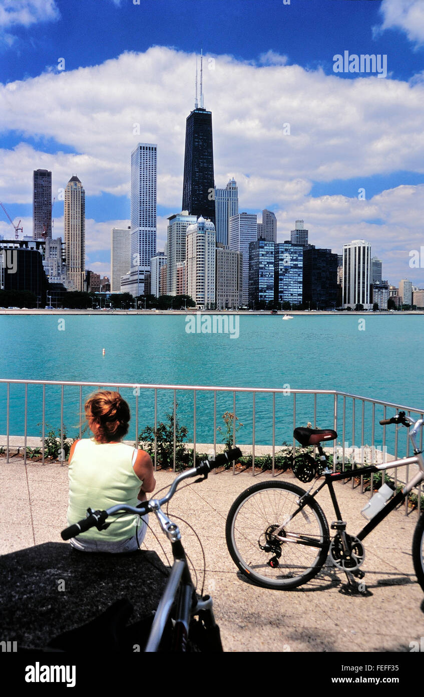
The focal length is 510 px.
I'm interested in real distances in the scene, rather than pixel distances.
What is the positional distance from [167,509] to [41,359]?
53.9 m

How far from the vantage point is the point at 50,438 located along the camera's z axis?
330 inches

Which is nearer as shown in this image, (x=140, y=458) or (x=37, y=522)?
(x=140, y=458)

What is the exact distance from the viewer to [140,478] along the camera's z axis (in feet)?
10.0

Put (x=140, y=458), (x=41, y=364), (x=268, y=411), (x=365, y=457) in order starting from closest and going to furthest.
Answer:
(x=140, y=458), (x=365, y=457), (x=268, y=411), (x=41, y=364)

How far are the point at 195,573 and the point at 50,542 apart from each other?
3.67 ft

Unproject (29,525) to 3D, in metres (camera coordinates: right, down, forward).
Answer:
(-1.72, 1.66, 4.79)

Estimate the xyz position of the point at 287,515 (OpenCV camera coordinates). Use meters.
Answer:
(0.56, 1.24, 3.78)

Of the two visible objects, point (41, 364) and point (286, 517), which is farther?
point (41, 364)

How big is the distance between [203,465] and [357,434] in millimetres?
24290

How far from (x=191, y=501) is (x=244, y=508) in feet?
6.87

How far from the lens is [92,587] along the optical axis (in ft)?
8.72

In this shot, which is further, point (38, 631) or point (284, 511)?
point (284, 511)

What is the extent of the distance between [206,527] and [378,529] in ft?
5.63

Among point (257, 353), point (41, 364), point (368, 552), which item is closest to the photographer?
point (368, 552)

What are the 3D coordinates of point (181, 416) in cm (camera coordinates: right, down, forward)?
(-156, 354, 2631)

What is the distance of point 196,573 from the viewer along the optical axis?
3.88 meters

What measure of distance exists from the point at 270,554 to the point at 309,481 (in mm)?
655

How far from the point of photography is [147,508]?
2.11m

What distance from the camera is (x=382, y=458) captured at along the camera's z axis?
7.32 metres

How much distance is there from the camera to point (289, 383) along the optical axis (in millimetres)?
40000

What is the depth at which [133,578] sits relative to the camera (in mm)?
2717

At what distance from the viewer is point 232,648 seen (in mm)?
3010
